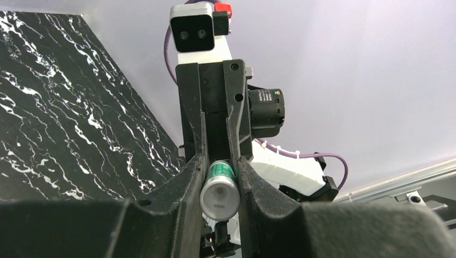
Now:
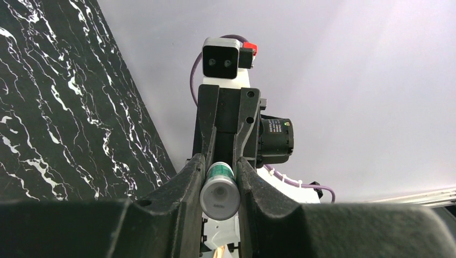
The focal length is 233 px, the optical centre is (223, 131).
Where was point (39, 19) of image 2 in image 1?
[56, 73]
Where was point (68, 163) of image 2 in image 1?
[100, 188]
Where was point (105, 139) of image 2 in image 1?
[128, 162]
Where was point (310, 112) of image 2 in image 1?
[316, 98]
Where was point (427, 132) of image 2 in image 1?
[447, 92]
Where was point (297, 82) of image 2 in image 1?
[296, 72]
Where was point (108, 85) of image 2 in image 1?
[123, 114]
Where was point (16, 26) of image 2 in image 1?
[39, 83]
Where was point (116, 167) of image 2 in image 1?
[143, 185]
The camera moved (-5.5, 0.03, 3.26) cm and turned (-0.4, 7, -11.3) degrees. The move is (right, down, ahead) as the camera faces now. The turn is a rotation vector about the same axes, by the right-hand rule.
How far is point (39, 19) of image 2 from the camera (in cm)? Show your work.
Same point in image 1: (56, 73)
Lens distortion: small
With the camera's turn undone = (56, 73) rotated by (0.4, -7, 11.3) degrees = (25, 27)
Disparity in x = 25 - 39 = -14 px
Pixels from centre = 25 - 223 = -198 px
Depth = (focal length * move right - pixels from centre * move ahead) / disparity = (233 * (-5.5) - (-198) * 3.26) / (-14) = (-1281.5 - (-645.48)) / (-14) = -636.02 / (-14) = 45.4 cm
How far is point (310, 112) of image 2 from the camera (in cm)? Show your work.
Same point in image 1: (316, 98)
Lens distortion: small
With the camera's turn undone = (316, 98) rotated by (0.4, -7, 11.3) degrees = (289, 113)
Disparity in x = 289 - 310 = -21 px
Pixels from centre = 289 - 223 = 66 px
Depth = (focal length * move right - pixels from centre * move ahead) / disparity = (233 * (-5.5) - 66 * 3.26) / (-21) = (-1281.5 - 215.16) / (-21) = -1496.66 / (-21) = 71.3 cm
